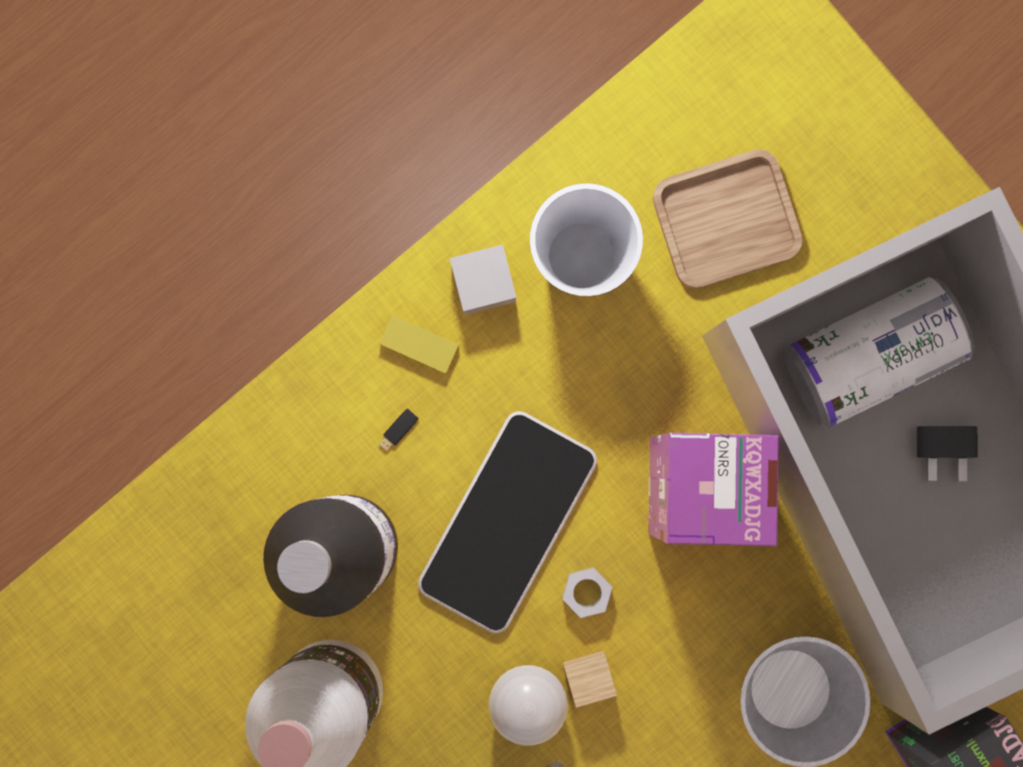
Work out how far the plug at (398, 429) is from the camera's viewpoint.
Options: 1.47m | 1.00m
1.47m
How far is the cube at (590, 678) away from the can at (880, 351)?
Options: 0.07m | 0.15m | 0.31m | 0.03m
0.31m
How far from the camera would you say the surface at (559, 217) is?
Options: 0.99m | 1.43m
1.43m
